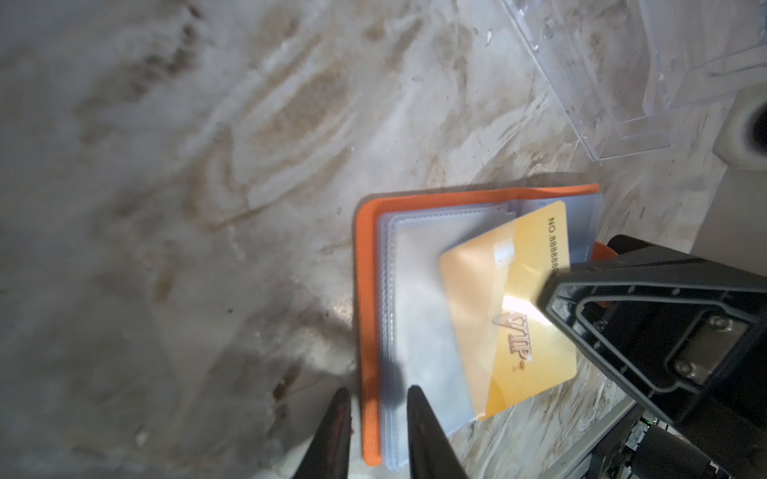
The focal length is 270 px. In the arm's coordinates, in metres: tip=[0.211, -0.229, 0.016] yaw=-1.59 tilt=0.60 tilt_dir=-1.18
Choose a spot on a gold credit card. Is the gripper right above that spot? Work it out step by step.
Gold credit card: pixel (498, 315)
Going straight down, the gripper lands at: (368, 398)
Error right in the picture ≈ 0.056 m
Error up in the picture ≈ 0.021 m
Picture right, in the arm's axes = (cos(yaw), sin(yaw)) = (cos(-1.59), sin(-1.59)) = (-0.019, -1.000)
Picture up, in the arm's axes = (-sin(yaw), cos(yaw)) = (1.000, -0.019)
Move = error right * picture right + error up * picture up = 0.056 * (-0.019, -1.000) + 0.021 * (1.000, -0.019) = (0.020, -0.056) m
Target = tip + move = (0.211, -0.229) + (0.020, -0.056) = (0.231, -0.285) m
Distance to move = sqrt(0.020^2 + (-0.056)^2) = 0.059 m
Lined up (within 0.02 m)? 0.059 >= 0.02, so no
